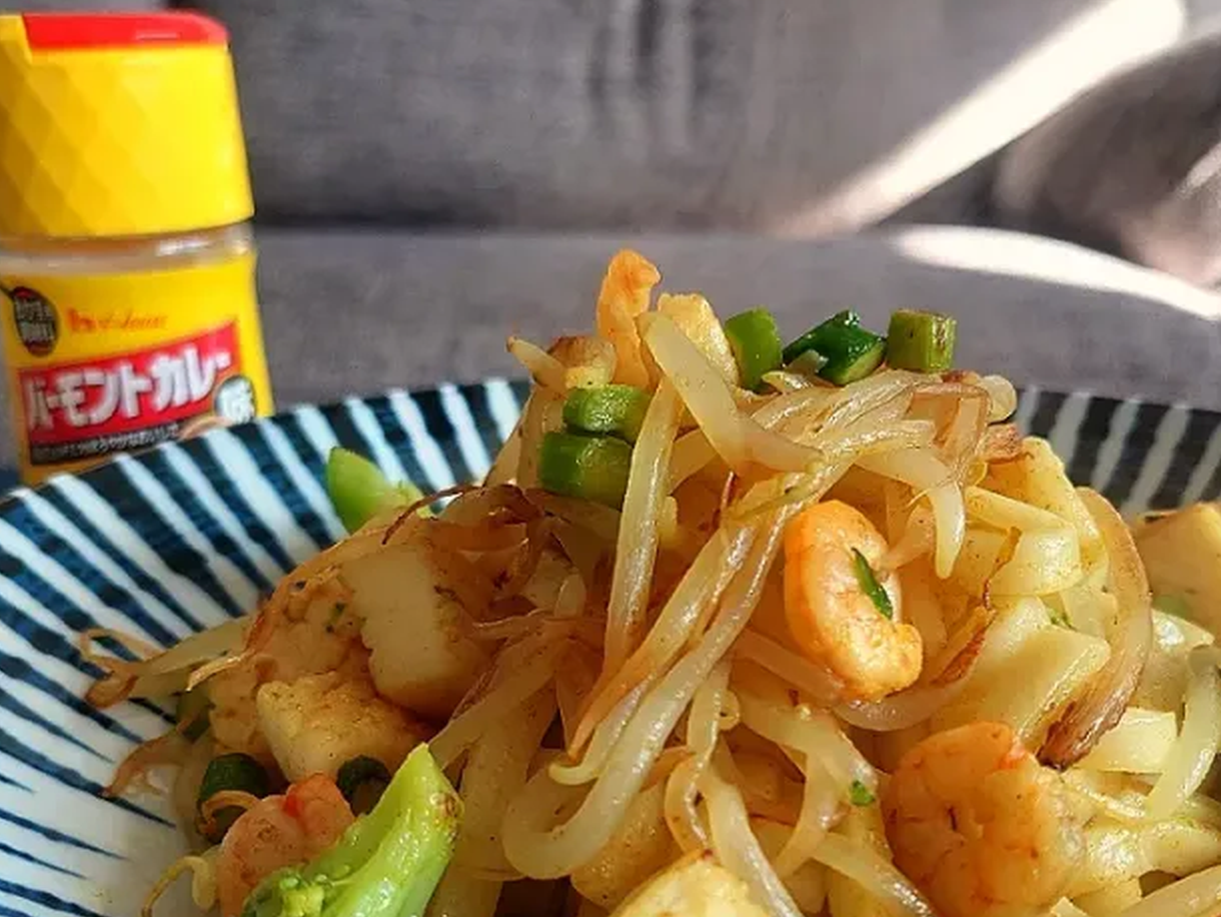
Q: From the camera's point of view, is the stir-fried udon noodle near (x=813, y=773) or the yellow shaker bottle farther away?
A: the yellow shaker bottle
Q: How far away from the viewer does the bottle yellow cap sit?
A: approx. 0.328 meters
